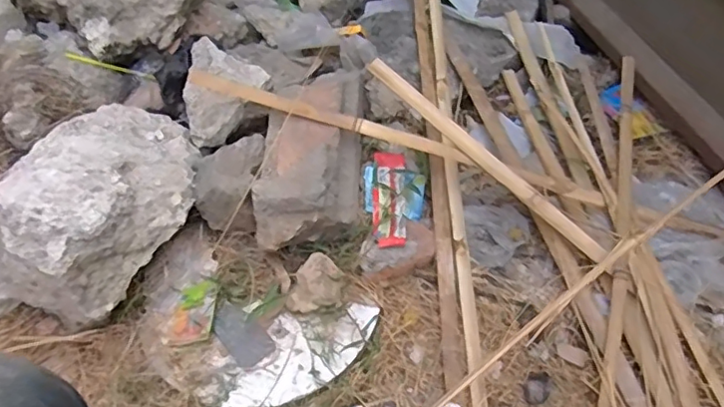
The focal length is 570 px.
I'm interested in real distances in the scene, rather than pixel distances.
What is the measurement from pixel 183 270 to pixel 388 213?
0.351 metres

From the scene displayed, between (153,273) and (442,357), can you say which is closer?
(442,357)

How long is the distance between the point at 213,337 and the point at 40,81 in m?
0.576

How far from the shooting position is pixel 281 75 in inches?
45.41

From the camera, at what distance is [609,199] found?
925mm

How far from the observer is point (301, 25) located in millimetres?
1149

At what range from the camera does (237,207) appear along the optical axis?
887mm

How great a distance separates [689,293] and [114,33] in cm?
106.5

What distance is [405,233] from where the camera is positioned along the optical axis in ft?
3.015

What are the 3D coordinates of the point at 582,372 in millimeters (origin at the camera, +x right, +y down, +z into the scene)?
(311, 238, 809)

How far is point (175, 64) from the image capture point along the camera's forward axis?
1043mm

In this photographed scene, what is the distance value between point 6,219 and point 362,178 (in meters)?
0.539

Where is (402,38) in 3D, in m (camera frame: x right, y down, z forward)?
(0.082, -0.337, 1.170)

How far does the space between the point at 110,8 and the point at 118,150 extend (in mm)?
301

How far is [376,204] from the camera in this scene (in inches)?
38.80

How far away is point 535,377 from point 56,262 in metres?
0.668

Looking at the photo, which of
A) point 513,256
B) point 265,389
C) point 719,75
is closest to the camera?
point 265,389

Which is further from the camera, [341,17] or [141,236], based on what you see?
[341,17]

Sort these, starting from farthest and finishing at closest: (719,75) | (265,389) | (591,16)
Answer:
(591,16)
(719,75)
(265,389)

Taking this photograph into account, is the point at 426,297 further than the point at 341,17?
No

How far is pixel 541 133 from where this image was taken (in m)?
1.077

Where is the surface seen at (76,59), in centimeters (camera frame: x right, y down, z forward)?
(-53.6, -27.0, 107.6)

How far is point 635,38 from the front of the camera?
114.4 centimetres
